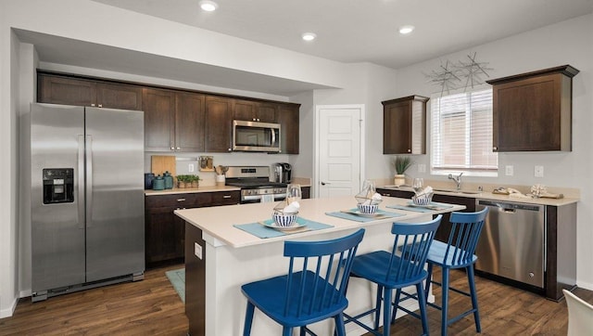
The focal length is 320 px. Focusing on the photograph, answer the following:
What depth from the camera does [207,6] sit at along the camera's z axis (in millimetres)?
3035

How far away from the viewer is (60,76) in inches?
134

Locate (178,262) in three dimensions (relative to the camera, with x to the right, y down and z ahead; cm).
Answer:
(-148, 117, 397)

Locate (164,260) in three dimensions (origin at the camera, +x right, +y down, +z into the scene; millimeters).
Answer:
(-1596, 1115, 3848)

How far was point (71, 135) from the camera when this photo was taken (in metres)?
2.99

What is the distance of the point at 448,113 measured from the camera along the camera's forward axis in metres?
4.47

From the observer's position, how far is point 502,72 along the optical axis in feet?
12.7

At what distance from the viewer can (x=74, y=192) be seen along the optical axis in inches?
119

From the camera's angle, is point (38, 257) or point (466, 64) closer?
point (38, 257)

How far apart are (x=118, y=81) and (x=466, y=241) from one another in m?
3.95

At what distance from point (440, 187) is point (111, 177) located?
4121 millimetres

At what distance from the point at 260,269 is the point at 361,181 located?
123 inches

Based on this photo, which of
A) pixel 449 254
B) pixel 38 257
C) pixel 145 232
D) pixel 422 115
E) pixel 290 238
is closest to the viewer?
pixel 290 238

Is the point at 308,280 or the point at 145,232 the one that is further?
the point at 145,232

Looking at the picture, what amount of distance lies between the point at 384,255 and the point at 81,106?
10.9 ft

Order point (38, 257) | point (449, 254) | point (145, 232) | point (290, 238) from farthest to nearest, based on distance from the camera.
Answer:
1. point (145, 232)
2. point (38, 257)
3. point (449, 254)
4. point (290, 238)

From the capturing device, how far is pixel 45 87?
3320 mm

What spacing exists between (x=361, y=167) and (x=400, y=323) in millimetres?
2581

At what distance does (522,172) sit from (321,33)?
283 cm

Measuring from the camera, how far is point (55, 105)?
9.56ft

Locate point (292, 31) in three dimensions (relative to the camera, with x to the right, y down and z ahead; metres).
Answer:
(-0.05, -1.56, 3.64)

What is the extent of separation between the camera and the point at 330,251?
1440 mm

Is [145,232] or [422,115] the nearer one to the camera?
[145,232]
